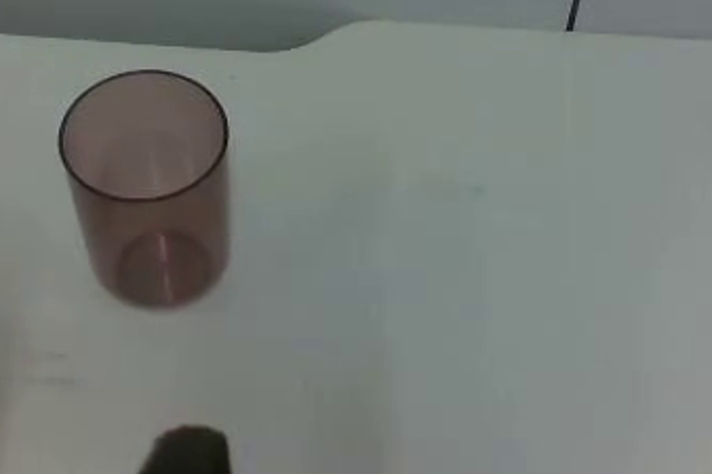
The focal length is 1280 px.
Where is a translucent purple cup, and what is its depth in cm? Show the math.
Pixel: (144, 140)
Edge pixels: (144, 70), (144, 304)
Span in the image = 304 - 70 = 234 px
Real span ~ 10.6 cm
Depth = focal length * real span / span in the image = 1280 * 10.6 / 234 = 58.0 cm
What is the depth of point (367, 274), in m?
0.600
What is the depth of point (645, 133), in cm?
65.7
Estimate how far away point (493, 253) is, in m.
0.608
